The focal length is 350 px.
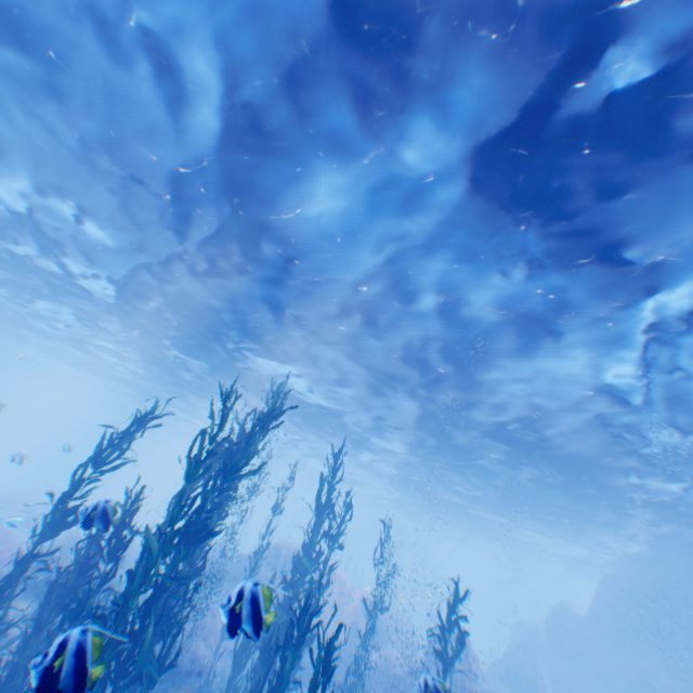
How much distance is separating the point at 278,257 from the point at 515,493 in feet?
71.9

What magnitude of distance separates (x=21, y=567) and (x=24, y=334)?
111 ft

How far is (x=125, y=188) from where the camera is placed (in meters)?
10.7

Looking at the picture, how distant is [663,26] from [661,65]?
469 mm

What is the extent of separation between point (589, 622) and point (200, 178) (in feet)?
120

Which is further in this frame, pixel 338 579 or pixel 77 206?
pixel 338 579

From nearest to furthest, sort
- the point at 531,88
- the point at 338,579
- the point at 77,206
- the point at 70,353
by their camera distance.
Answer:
the point at 531,88 → the point at 77,206 → the point at 338,579 → the point at 70,353

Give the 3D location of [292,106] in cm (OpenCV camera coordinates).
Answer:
(-108, -485, 701)

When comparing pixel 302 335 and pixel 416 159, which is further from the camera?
pixel 302 335

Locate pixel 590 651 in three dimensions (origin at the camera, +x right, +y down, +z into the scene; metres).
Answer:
(17.43, 21.76, 24.73)

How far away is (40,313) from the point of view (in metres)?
24.7

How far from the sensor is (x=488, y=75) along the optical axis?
18.3 feet

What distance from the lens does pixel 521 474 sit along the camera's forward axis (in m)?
19.9

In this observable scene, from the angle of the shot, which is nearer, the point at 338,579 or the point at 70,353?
the point at 338,579

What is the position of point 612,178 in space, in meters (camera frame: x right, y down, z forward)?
(4.76, -3.02, 6.21)

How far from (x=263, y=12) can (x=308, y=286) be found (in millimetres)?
6933

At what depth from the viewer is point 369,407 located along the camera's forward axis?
1898 centimetres

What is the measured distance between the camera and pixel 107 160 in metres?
9.98

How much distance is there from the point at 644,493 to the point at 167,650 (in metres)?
20.3

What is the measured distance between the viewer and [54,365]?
39.8 metres

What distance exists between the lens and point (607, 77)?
516 centimetres

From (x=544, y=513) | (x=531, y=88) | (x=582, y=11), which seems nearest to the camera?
(x=582, y=11)

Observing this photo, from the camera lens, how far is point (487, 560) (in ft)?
188
